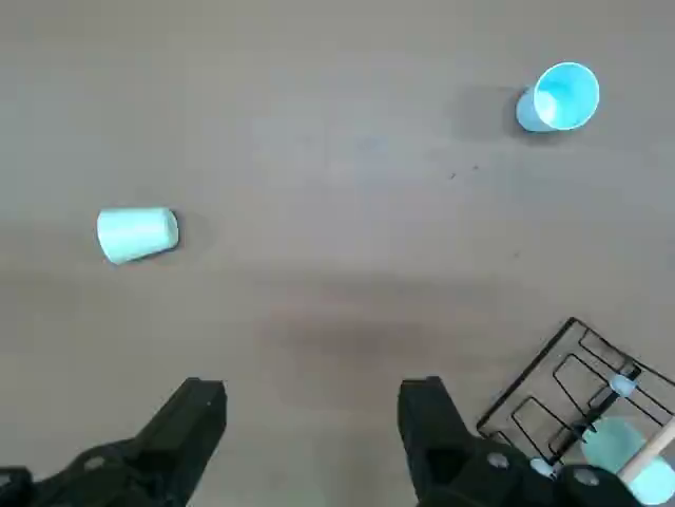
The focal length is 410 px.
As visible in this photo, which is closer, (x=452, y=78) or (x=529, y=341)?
(x=452, y=78)

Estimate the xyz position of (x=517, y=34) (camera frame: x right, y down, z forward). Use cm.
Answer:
(24.0, -30.3, 54.9)

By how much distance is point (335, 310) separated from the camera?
23.97 inches

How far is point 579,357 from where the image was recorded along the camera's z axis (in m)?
0.603

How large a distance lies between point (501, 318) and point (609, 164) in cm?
26.4

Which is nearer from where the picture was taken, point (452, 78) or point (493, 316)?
point (452, 78)

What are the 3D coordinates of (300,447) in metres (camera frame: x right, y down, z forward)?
(-0.064, 0.299, 0.642)

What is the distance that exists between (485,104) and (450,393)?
426 mm

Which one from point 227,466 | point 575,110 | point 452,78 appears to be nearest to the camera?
point 575,110

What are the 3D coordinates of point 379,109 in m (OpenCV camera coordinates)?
(0.053, -0.207, 0.567)

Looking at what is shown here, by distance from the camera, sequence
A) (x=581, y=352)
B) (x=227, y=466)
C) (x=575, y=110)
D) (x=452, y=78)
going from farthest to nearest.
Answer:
(x=227, y=466) → (x=581, y=352) → (x=452, y=78) → (x=575, y=110)

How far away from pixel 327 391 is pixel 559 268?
390 millimetres

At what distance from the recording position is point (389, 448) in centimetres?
63.8

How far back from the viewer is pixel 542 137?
56.7cm

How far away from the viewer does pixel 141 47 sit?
1.851ft

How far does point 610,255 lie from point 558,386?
0.686 feet

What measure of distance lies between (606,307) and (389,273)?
326 mm

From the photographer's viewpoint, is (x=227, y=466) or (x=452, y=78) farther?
(x=227, y=466)

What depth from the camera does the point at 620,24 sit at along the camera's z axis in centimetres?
54.4

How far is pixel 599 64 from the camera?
552mm

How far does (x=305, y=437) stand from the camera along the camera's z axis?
2.098 ft

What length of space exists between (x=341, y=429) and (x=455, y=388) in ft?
0.616

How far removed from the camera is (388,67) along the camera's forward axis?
1.834 ft
